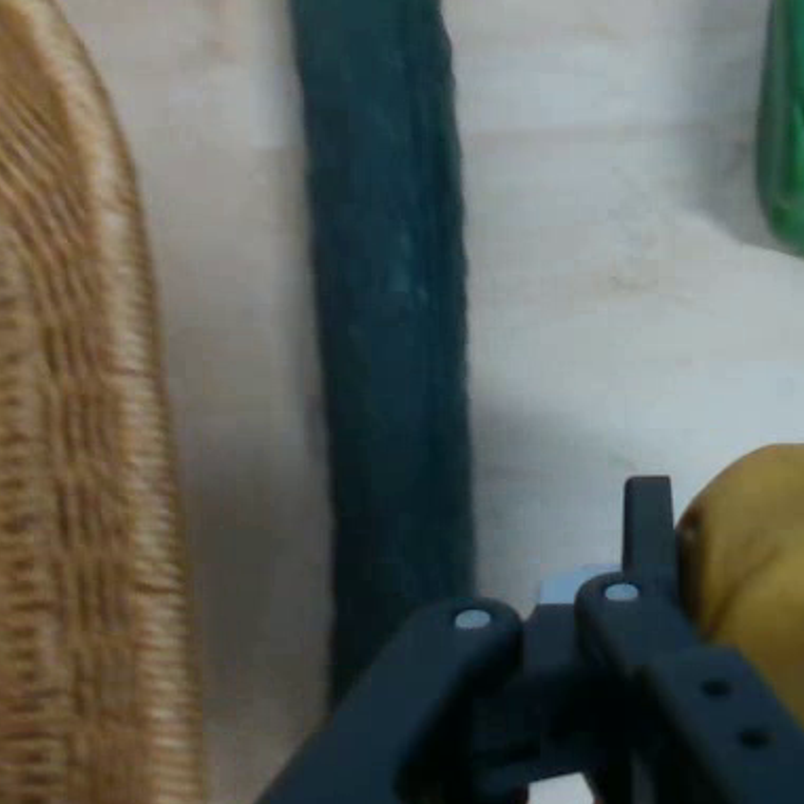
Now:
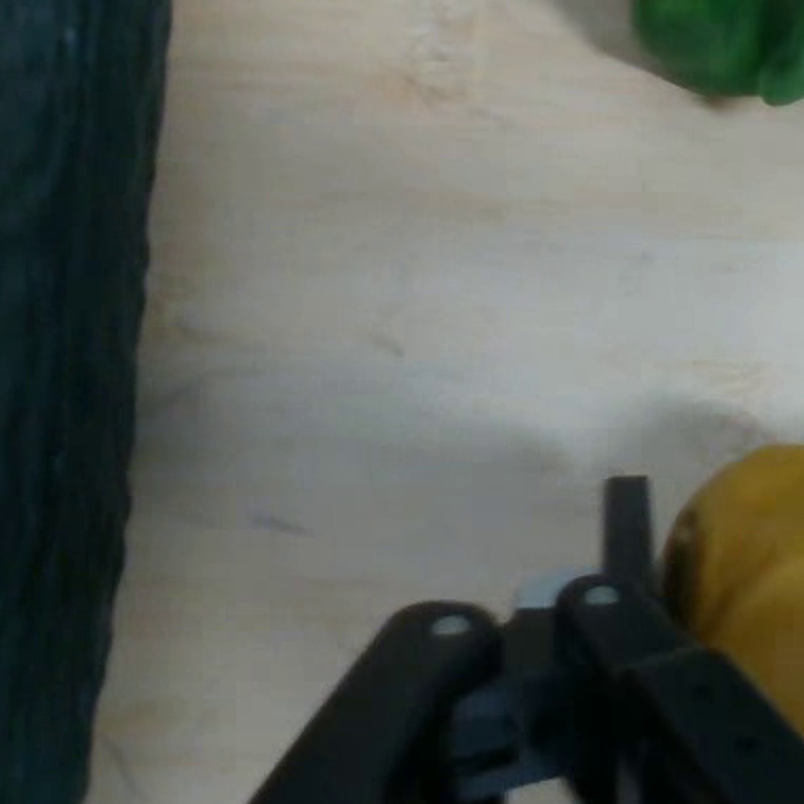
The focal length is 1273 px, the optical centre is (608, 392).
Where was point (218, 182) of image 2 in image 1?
[499, 368]
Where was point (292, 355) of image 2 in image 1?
[563, 479]
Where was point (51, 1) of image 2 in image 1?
[408, 274]
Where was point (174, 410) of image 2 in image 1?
[490, 527]
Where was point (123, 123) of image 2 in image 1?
[455, 343]
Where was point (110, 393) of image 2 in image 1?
[466, 520]
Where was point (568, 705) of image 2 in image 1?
moved
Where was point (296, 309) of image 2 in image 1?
[561, 447]
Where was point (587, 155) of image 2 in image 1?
[744, 315]
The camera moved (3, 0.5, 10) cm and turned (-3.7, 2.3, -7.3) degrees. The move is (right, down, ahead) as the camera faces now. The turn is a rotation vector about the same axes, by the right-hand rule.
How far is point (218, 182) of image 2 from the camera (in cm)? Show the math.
Match in image 1: (499, 368)
Lens distortion: small
With the camera's turn undone = (499, 368) rotated by (3.7, -2.3, 7.3) degrees = (456, 268)
Parallax in x = 456 - 218 = 238 px
Pixels from centre = 456 - 608 = -152 px
Depth = (focal length * move right - pixels from centre * move ahead) / parallax = (1273 * 3 - (-152) * 10) / 238 = (3819 - (-1520)) / 238 = 5339 / 238 = 22.4 cm
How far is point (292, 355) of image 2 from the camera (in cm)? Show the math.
Match in image 1: (563, 479)
Lens distortion: small
With the camera's turn undone = (563, 479) rotated by (3.7, -2.3, 7.3) degrees = (507, 387)
Parallax in x = 507 - 292 = 215 px
Pixels from centre = 507 - 608 = -101 px
Depth = (focal length * move right - pixels from centre * move ahead) / parallax = (1273 * 3 - (-101) * 10) / 215 = (3819 - (-1010)) / 215 = 4829 / 215 = 22.5 cm
